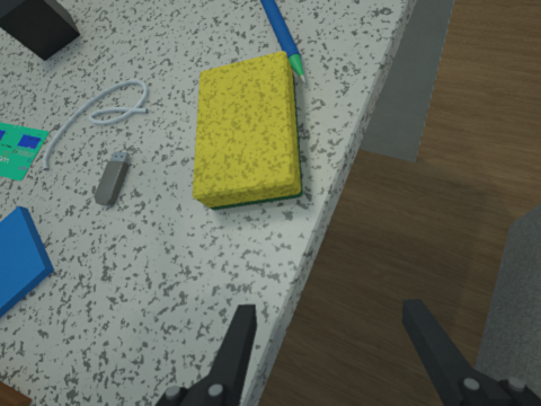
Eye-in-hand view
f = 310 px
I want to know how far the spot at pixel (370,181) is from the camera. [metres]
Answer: Approximately 1.076 metres.
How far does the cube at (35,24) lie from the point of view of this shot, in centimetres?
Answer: Roughly 34.1 centimetres.
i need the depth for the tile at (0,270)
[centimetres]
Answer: About 27.1 centimetres.
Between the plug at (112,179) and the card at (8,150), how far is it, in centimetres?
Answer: That's roughly 14.9 centimetres.
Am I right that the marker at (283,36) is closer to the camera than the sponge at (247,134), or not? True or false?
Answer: false
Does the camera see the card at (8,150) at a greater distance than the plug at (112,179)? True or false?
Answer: true
